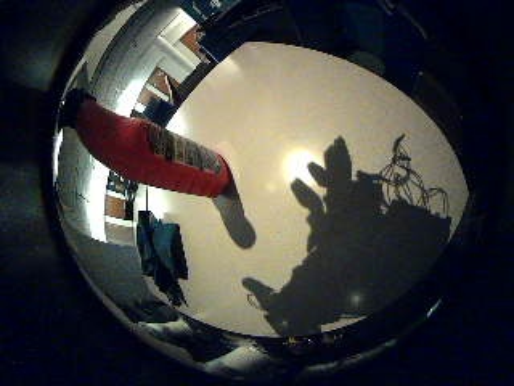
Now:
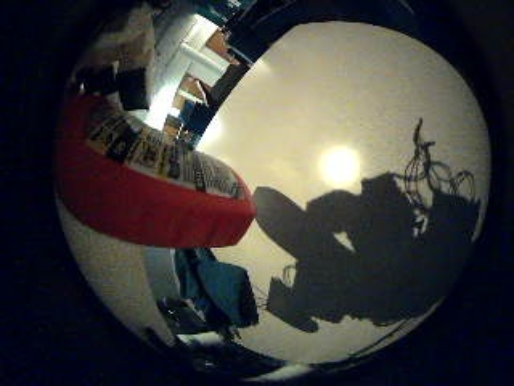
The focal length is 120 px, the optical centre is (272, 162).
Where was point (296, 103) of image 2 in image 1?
[212, 113]
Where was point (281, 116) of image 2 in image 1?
[204, 121]
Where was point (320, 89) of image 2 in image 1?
[225, 103]
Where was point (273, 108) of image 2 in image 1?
[202, 115]
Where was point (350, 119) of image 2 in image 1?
[229, 123]
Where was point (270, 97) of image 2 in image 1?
[203, 107]
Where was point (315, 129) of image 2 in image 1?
[214, 129]
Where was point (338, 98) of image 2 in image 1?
[229, 110]
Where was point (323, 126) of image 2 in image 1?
[217, 127]
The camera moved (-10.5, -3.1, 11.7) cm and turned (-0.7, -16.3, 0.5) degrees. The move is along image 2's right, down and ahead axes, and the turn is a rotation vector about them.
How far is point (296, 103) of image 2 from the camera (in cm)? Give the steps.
Match in image 1: (212, 113)
Lens distortion: too large to triangulate
Depth by eye ≈ 17.5 cm
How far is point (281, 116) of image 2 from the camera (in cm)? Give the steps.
Match in image 1: (204, 121)
Lens distortion: too large to triangulate
Depth by eye ≈ 18.8 cm
